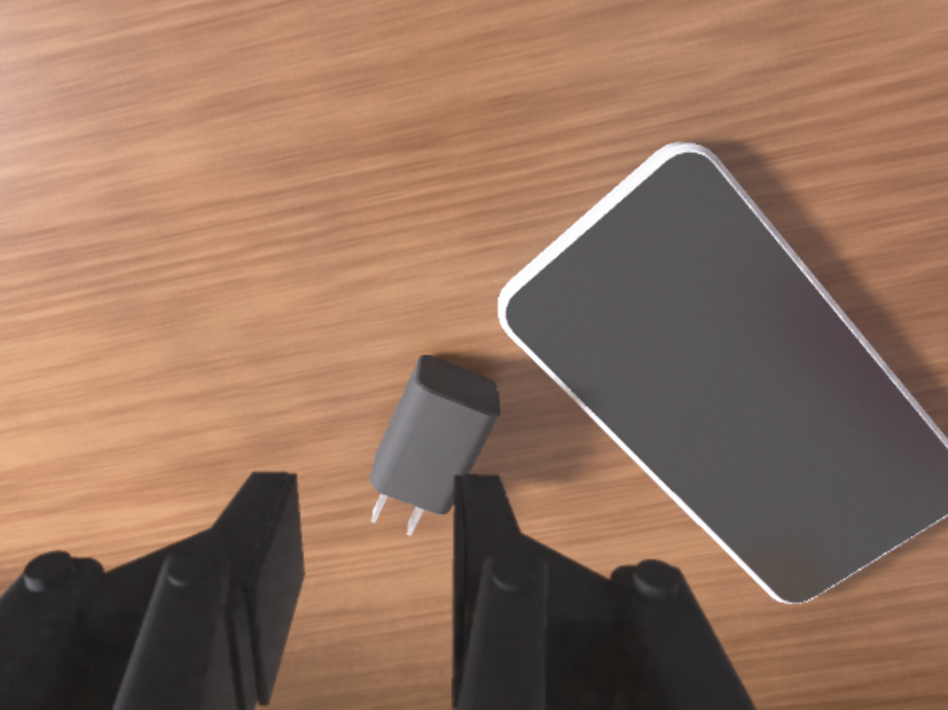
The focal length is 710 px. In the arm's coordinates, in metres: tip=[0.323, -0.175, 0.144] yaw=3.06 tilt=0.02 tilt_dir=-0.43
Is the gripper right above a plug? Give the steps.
Plug: at (434, 436)
Where the gripper would land: (426, 263)
Gap right in the image: about 0.004 m
Gap up in the image: about -0.046 m
Image right, in the arm's axes = (cos(yaw), sin(yaw)) = (cos(3.06), sin(3.06)) = (-0.997, 0.082)
Image up, in the arm's axes = (-sin(yaw), cos(yaw)) = (-0.082, -0.997)
Move = gap right * image right + gap up * image up = 0.004 * (-0.997, 0.082) + (-0.046) * (-0.082, -0.997) = (0.000, 0.046) m
Target = tip + move = (0.323, -0.175) + (0.000, 0.046) = (0.323, -0.129) m
Length of the move = sqrt(0.000^2 + 0.046^2) = 0.046 m
Lined up (within 0.02 m)? 0.046 >= 0.02, so no
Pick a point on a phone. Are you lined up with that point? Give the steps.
Phone: at (733, 376)
Where the gripper would land: (426, 263)
Gap right in the image: about 0.095 m
Gap up in the image: about -0.032 m
Image right, in the arm's axes = (cos(yaw), sin(yaw)) = (cos(3.06), sin(3.06)) = (-0.997, 0.082)
Image up, in the arm's axes = (-sin(yaw), cos(yaw)) = (-0.082, -0.997)
Move = gap right * image right + gap up * image up = 0.095 * (-0.997, 0.082) + (-0.032) * (-0.082, -0.997) = (-0.092, 0.040) m
Target = tip + move = (0.323, -0.175) + (-0.092, 0.040) = (0.231, -0.135) m
Length of the move = sqrt((-0.092)^2 + 0.040^2) = 0.100 m
Lined up (within 0.02 m)? 0.100 >= 0.02, so no
